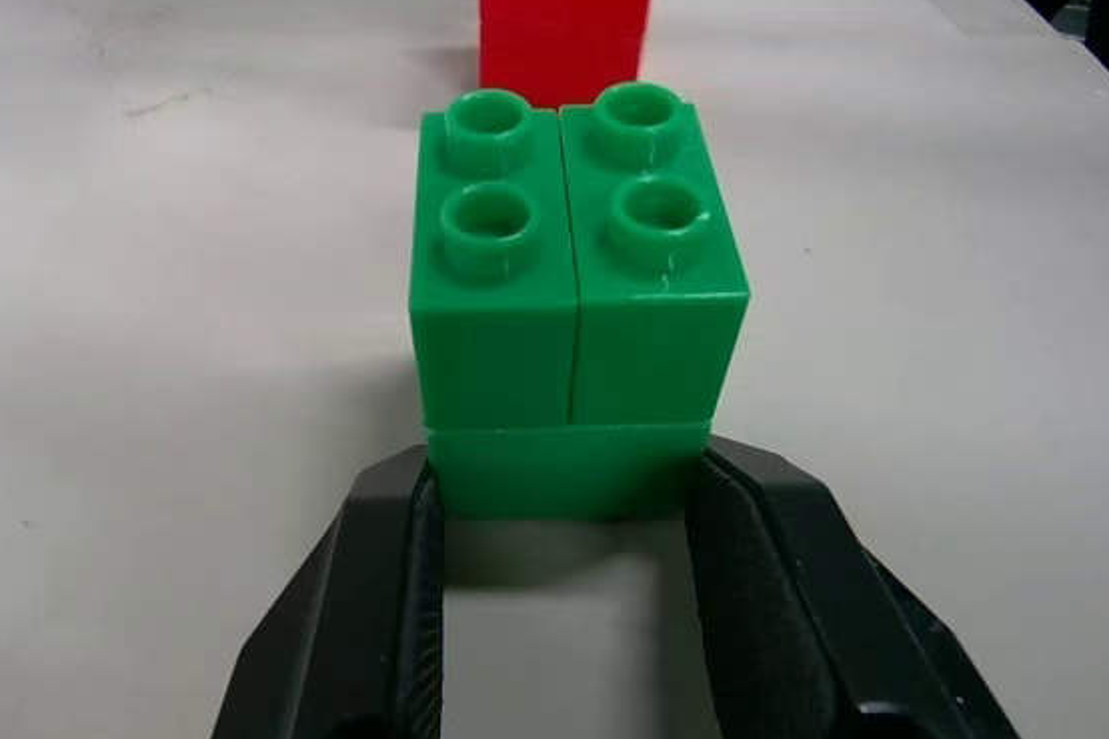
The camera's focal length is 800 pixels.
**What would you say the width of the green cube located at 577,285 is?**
Close to 1.3 in.

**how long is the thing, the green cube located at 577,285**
around 1.9 in

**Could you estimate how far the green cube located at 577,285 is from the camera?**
It's 3.0 in away.

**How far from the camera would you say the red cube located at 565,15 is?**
It's 5.3 in away.

